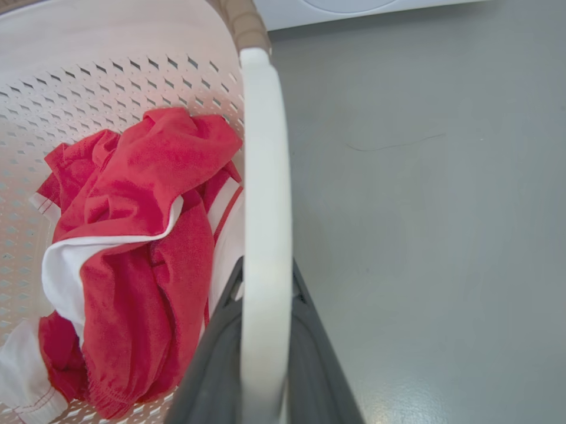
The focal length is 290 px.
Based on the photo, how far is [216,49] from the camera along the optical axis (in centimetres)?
15.1

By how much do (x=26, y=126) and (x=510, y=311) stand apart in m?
0.359

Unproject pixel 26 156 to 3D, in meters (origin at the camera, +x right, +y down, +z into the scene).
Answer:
(-0.205, -0.045, 0.216)

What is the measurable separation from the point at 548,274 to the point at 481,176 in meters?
0.071

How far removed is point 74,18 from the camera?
151 millimetres

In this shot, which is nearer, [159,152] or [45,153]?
[159,152]

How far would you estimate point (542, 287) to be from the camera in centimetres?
18.0

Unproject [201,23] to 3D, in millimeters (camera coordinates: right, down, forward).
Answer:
(-38, -89, 140)

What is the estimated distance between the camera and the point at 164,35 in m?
0.157

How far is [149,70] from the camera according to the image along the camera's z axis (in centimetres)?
17.7

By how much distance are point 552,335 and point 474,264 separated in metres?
0.058

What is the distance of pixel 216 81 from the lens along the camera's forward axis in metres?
0.167

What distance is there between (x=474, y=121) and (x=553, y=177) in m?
0.060

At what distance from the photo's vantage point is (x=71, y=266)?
10.3 cm

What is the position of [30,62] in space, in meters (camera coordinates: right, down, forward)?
(-0.158, -0.095, 0.173)

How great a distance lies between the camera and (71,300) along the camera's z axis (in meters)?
0.106

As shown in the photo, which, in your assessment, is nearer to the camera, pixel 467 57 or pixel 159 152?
pixel 159 152

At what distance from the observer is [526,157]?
19.9cm

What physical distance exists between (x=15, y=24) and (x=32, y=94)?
5.6cm

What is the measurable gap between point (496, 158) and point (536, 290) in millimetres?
87
